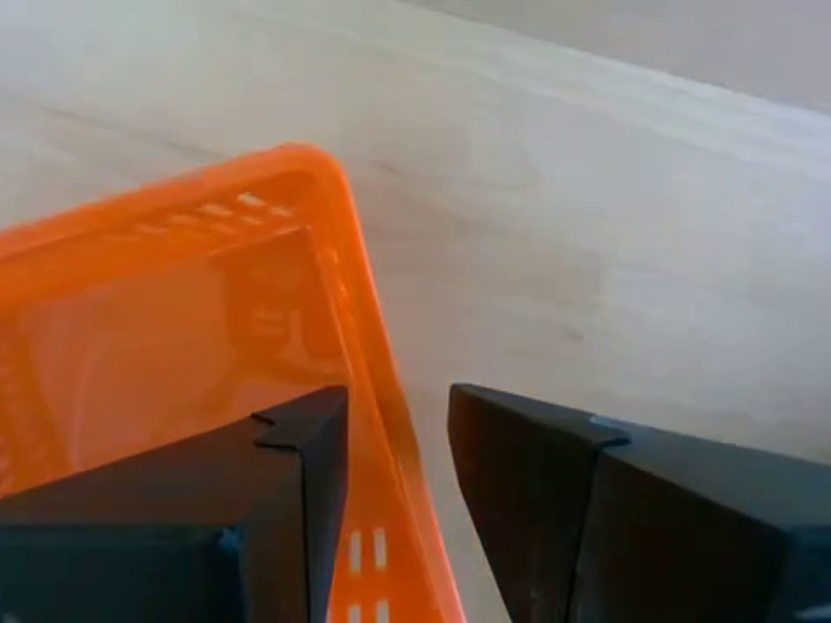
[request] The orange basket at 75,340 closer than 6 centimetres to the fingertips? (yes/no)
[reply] no
